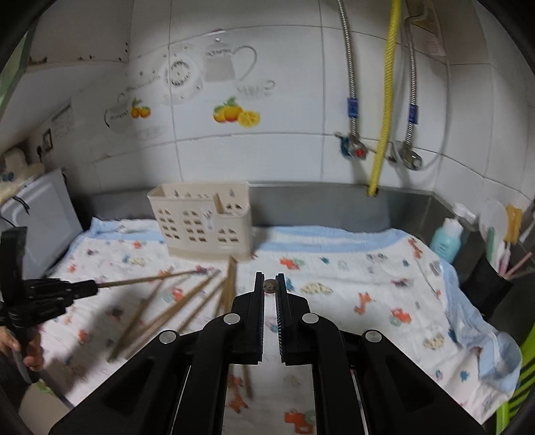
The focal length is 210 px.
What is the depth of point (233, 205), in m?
0.396
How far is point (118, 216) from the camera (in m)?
0.512
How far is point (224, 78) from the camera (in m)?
0.336
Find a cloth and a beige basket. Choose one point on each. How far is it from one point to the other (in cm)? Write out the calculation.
Cloth: pixel (383, 281), depth ≈ 33.0 cm
Beige basket: pixel (205, 221), depth ≈ 35.1 cm
Gap across the image ≈ 34.5 cm
Depth gap = 35.1 − 33.0 = 2.1 cm
Straight-line distance = √(gap across the image² + depth gap²) = √(34.5² + 2.1²) = 34.6 cm
